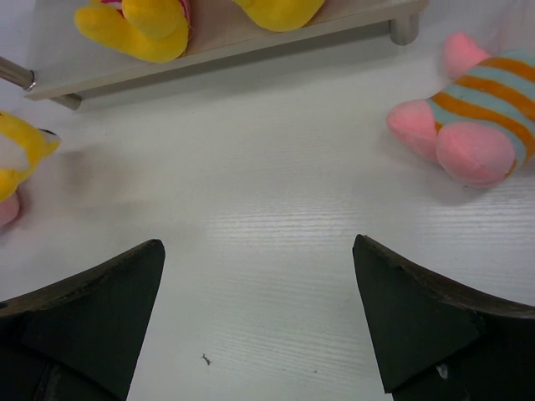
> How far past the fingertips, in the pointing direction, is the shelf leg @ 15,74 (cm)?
Approximately 30.6 centimeters.
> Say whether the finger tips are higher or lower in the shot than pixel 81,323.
In the shot, the finger tips appear higher than pixel 81,323.
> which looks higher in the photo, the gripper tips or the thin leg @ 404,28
The thin leg @ 404,28 is higher in the photo.
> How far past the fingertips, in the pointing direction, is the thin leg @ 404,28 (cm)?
Approximately 21.7 centimeters.
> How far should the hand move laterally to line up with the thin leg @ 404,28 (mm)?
Probably 124 millimeters right.
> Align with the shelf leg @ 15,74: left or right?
The answer is left.
